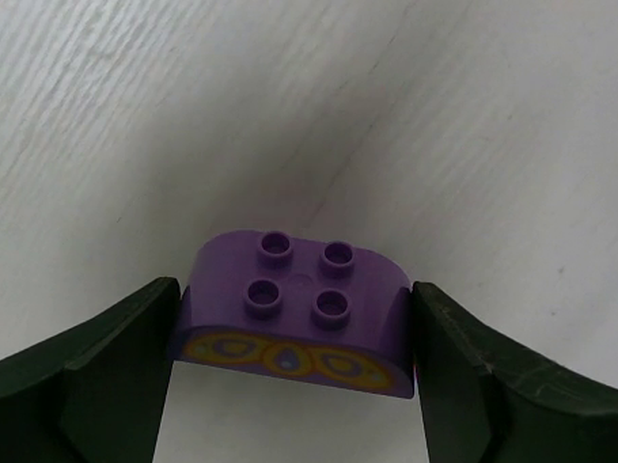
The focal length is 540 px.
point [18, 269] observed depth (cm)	15.5
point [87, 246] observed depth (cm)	15.6
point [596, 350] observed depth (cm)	19.9
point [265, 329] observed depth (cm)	11.9
